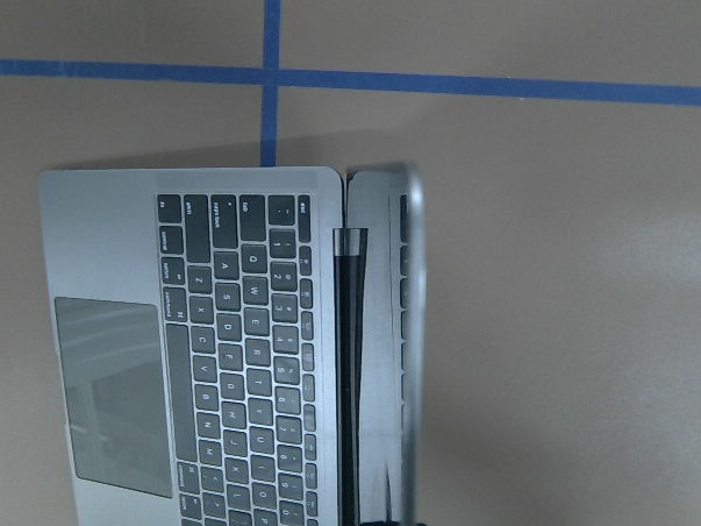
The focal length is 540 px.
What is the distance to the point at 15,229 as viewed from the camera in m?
0.37

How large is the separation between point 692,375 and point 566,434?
0.08 m

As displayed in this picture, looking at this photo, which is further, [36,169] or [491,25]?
[36,169]

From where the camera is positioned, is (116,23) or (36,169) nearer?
(116,23)

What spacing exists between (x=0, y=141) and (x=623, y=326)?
41.4cm

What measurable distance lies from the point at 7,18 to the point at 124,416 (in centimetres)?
27.1

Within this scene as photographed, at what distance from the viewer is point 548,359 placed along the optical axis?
0.33 m

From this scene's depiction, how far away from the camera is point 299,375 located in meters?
0.34

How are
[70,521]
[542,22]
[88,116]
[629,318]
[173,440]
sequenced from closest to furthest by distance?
[542,22] → [629,318] → [88,116] → [173,440] → [70,521]

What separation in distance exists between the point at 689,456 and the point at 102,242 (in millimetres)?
394

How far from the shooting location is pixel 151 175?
0.34 meters

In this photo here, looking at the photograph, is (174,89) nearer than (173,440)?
Yes

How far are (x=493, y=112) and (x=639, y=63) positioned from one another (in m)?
0.08

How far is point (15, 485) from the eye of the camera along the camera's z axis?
16.00 inches

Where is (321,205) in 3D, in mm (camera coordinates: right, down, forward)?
(-17, -34, 323)

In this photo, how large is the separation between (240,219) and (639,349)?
0.25 meters

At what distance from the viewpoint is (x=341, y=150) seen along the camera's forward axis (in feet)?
1.07

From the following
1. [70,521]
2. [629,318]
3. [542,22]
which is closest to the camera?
[542,22]

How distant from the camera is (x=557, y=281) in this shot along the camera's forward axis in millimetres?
321

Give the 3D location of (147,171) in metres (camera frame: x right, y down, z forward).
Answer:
(-0.129, -0.058, 0.342)

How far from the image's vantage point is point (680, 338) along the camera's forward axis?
0.32 meters

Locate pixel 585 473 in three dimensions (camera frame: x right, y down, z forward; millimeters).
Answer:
(149, 133, 340)

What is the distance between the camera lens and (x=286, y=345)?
34.0cm
